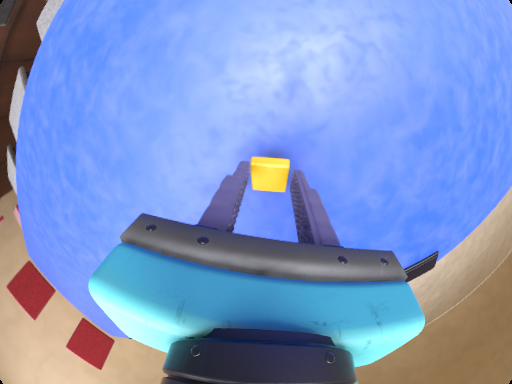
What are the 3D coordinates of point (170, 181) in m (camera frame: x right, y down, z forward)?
(-0.132, -0.016, 0.276)

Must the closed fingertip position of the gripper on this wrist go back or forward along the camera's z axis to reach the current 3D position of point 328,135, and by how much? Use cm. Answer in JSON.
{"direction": "forward", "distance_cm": 2.1}

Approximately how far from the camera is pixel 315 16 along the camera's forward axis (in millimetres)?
158

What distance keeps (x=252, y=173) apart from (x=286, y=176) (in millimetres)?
40

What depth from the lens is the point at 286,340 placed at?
3.6 cm

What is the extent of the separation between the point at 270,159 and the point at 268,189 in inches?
1.95

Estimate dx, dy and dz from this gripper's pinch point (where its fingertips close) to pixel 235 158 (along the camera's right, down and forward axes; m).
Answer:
(-0.043, -0.027, 0.045)

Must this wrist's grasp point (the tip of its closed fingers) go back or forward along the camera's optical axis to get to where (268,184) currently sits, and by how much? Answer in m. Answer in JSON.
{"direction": "forward", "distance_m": 0.034}

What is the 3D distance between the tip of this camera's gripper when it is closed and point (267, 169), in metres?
0.012

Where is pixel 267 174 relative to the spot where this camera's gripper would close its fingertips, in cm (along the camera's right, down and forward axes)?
(-0.2, -0.3, 1.7)

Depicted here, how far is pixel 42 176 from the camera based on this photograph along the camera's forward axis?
306 millimetres

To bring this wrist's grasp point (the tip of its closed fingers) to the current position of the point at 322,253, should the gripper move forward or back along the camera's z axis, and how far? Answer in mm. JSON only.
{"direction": "back", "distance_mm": 132}

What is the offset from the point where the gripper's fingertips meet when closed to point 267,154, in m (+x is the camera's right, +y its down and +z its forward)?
(-0.001, -0.031, 0.040)

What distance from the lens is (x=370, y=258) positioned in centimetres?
7.3

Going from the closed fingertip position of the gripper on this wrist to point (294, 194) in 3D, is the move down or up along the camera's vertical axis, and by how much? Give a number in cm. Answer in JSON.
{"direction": "down", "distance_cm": 2.0}

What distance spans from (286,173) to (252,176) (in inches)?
1.64

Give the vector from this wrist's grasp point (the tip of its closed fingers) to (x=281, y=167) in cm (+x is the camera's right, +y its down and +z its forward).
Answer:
(1.3, -0.9, 0.3)

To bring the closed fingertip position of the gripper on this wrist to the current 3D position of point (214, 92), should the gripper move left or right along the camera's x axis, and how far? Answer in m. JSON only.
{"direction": "left", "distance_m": 0.068}

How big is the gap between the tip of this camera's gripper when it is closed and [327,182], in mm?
98

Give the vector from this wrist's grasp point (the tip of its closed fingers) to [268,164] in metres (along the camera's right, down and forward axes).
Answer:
(-0.002, -0.013, 0.004)
